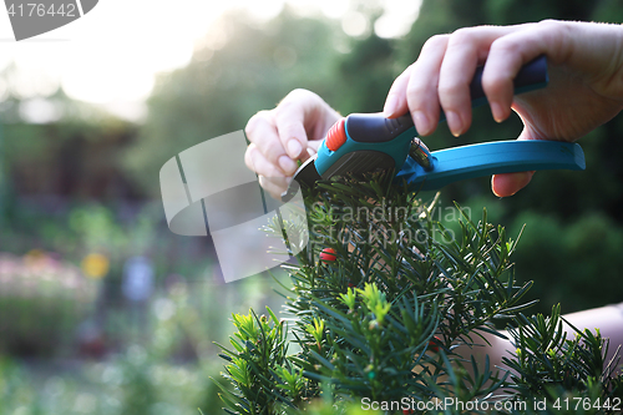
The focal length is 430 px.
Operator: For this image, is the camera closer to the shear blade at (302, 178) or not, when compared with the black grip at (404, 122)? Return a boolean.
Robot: false
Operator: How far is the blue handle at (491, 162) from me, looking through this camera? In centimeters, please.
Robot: about 27.0 cm
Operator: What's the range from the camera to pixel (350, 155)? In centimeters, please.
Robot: about 26.4 cm
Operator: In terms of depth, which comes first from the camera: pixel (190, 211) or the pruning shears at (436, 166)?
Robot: the pruning shears at (436, 166)
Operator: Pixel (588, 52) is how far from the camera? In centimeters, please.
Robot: about 27.2 cm
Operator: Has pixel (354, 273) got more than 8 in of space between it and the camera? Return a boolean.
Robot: true
